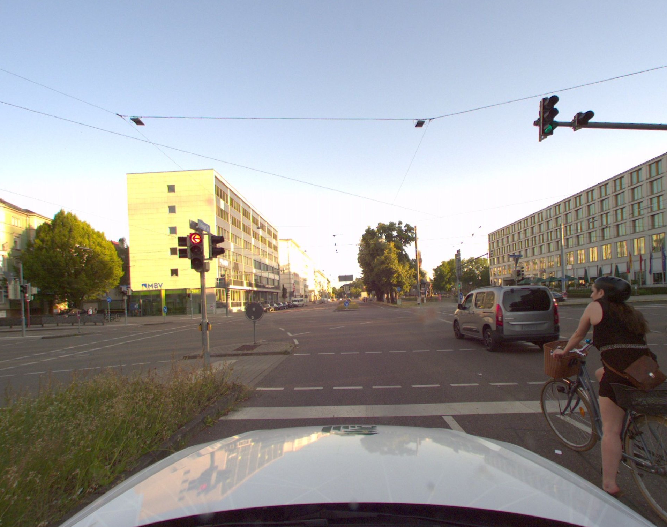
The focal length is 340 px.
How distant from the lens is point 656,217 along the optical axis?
189 feet

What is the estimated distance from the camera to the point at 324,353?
9.75 meters

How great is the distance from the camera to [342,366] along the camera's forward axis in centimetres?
755

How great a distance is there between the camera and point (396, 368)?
735 centimetres

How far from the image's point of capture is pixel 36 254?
4676 centimetres

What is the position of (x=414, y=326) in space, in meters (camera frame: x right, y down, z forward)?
(4.23, 3.19, 16.99)

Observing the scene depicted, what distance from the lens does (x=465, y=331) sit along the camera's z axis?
1129 centimetres

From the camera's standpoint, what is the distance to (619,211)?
65556mm

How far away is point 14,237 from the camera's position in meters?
51.1

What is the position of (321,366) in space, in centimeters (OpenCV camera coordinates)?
(-26, 242, 786)

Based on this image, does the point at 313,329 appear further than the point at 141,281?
No

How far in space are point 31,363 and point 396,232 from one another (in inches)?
2364

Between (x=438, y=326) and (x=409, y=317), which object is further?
(x=409, y=317)

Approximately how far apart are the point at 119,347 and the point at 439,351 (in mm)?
13120

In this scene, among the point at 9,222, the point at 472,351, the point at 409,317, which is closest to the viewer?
the point at 472,351

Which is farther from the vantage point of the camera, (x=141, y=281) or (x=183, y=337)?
(x=141, y=281)

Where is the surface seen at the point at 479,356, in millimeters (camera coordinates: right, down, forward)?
(3811, 2374, 8447)

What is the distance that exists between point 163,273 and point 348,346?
51635 mm

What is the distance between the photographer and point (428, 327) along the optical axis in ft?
53.1

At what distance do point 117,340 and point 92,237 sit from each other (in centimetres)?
4143

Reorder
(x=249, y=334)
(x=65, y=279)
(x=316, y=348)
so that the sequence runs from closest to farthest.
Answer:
(x=316, y=348) → (x=249, y=334) → (x=65, y=279)

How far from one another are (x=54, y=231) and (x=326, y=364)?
2162 inches

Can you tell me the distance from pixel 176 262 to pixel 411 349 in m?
52.3
